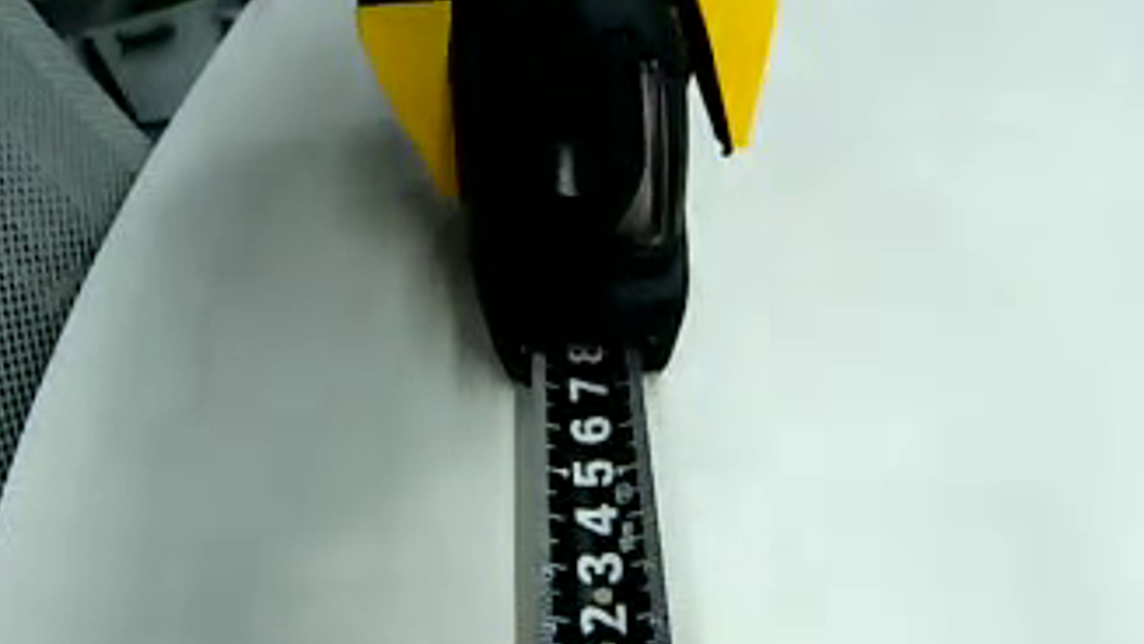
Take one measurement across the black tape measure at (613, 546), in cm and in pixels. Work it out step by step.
Physical size ≈ 2.1 cm
Edge pixels: (542, 548), (657, 546)
Apparent size = √((657 - 542)² + (548 - 546)²) = 115 px
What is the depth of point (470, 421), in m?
0.17
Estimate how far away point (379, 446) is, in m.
0.16
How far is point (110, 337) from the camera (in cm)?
18.4
